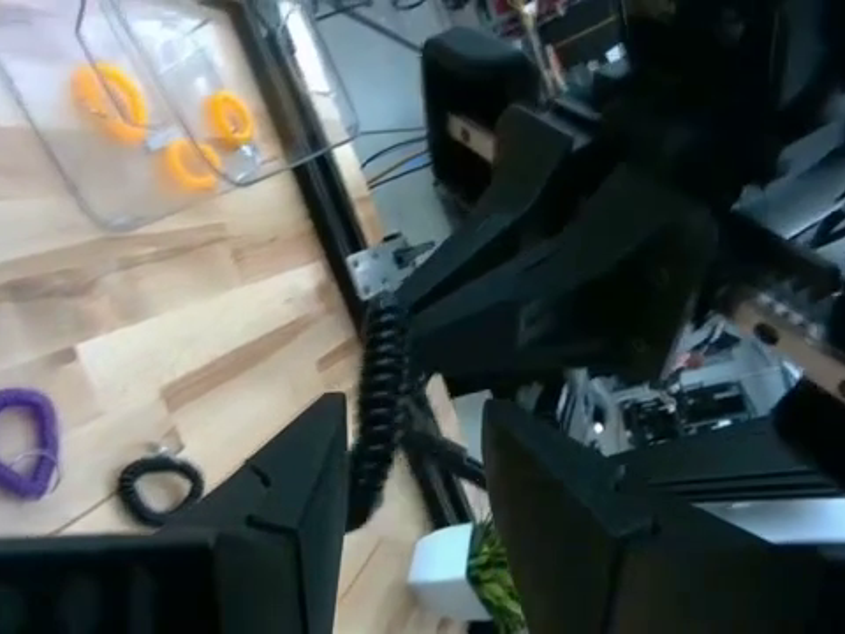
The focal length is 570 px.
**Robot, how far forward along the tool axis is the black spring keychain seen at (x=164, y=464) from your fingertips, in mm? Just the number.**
198

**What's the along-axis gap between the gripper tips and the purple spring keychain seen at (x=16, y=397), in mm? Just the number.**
158

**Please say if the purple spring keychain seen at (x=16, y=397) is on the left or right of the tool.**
left

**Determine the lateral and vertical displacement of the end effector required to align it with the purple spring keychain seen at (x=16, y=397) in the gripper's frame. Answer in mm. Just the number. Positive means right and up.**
(-190, -78)

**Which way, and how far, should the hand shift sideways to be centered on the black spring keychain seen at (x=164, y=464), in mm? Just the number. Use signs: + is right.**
-136

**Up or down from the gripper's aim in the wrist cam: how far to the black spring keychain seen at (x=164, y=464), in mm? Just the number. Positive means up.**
-143

